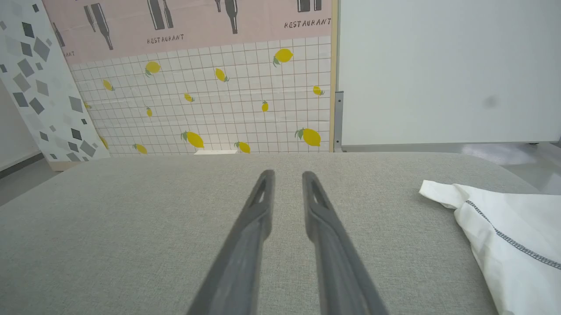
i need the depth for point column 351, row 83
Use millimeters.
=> Roughly 1000 millimeters.
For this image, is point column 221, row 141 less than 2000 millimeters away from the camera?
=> Yes.
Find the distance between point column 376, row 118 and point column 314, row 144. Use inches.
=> Roughly 14 inches.
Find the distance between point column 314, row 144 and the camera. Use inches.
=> Roughly 40 inches.
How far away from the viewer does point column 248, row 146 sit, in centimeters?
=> Roughly 107 centimeters.
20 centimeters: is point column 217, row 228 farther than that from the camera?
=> Yes.
